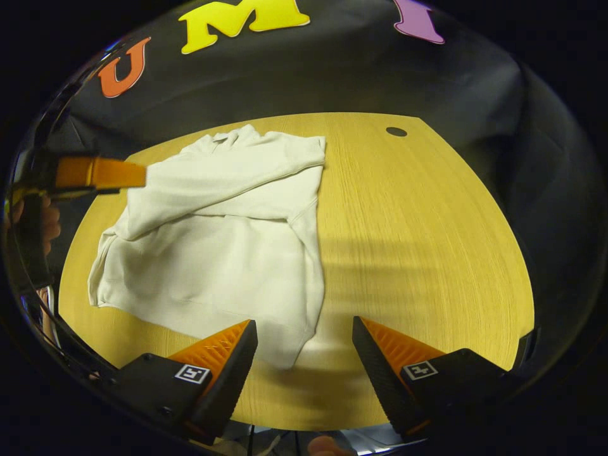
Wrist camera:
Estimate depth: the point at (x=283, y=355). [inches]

About 6.5 inches.

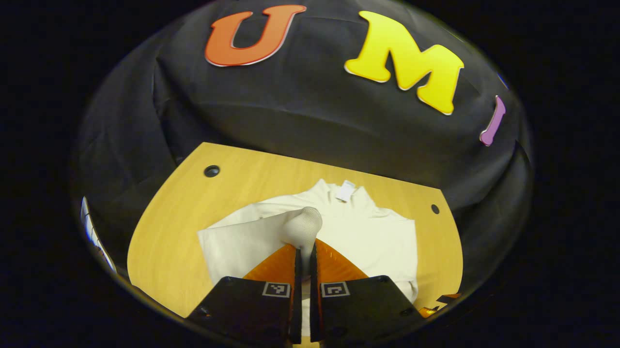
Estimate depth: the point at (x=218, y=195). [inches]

About 14.1 inches.

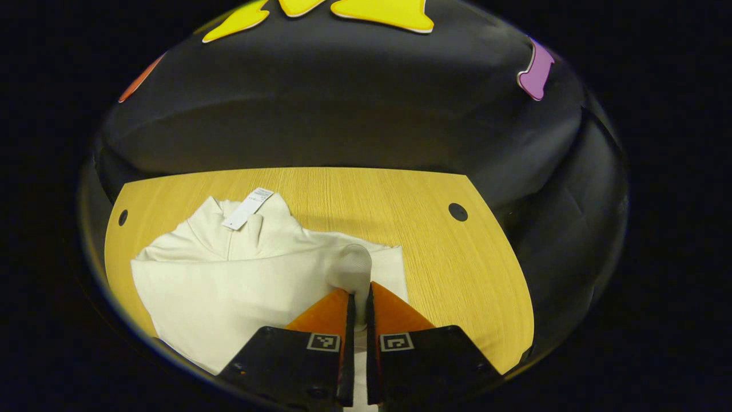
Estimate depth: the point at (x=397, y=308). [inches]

About 4.2 inches.

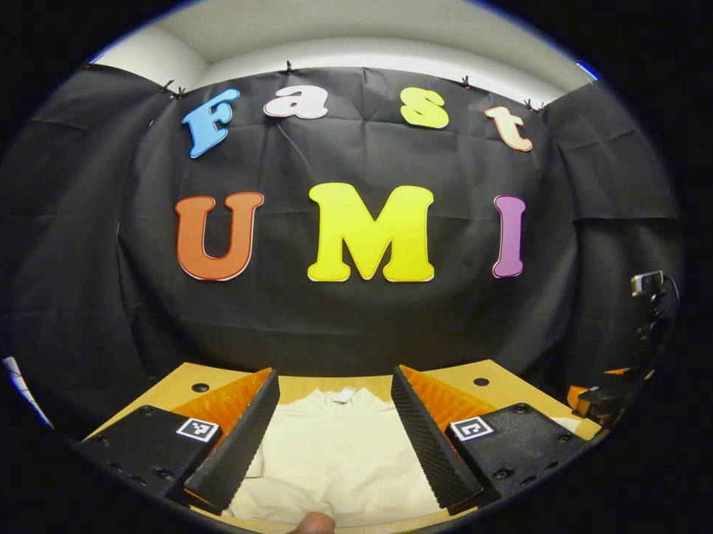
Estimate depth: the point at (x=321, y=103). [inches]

About 25.2 inches.

